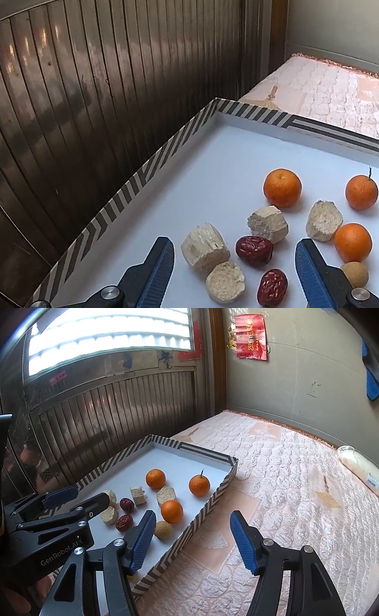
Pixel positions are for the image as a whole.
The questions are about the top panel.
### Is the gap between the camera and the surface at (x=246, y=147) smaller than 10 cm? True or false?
false

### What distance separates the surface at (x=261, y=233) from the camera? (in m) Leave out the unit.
0.184

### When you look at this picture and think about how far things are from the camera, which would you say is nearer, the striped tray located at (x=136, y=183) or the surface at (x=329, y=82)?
striped tray located at (x=136, y=183)

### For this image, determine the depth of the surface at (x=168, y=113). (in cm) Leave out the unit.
45.5

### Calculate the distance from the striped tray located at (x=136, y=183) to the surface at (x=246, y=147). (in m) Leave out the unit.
0.133

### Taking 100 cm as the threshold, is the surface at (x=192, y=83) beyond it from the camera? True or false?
false

